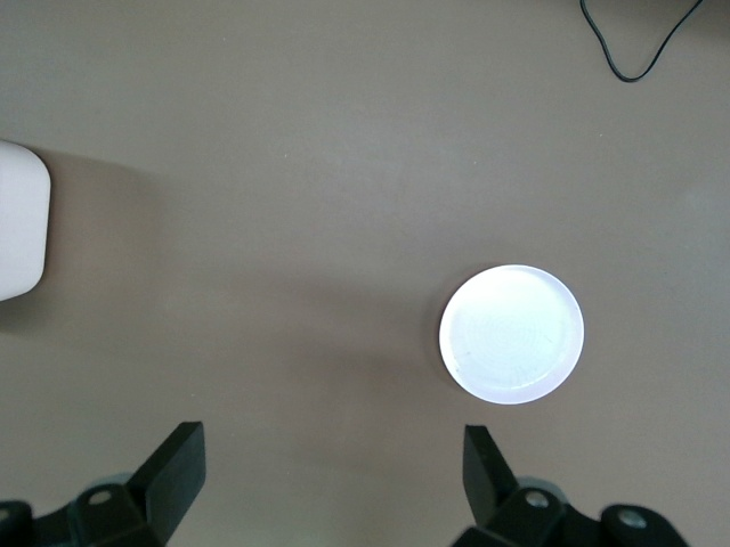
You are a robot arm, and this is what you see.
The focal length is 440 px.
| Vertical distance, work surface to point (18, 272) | 6 cm |
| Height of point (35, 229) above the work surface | 4 cm |
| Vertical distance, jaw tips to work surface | 43 cm |
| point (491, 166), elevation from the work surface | 0 cm |
